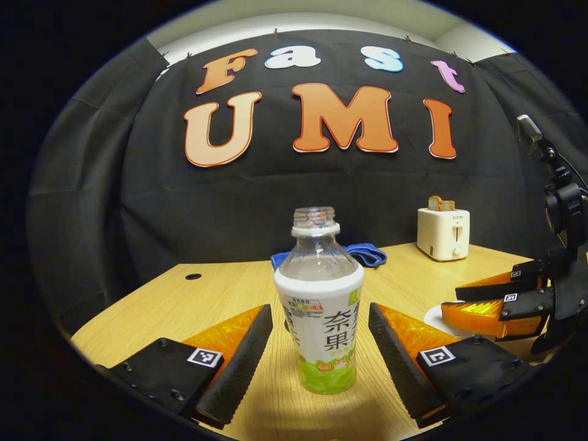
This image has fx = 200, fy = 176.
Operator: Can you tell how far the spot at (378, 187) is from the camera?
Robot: It's roughly 572mm from the lens.
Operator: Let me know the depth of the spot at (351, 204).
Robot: 589mm.
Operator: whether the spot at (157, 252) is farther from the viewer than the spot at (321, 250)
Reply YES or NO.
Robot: YES.
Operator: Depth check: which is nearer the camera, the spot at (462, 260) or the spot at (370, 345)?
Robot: That would be the spot at (370, 345).
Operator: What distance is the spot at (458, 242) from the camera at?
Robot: Roughly 394mm from the viewpoint.
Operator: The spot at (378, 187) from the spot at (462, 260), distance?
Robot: Looks like 371mm.
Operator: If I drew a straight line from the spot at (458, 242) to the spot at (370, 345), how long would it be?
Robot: 426mm or so.
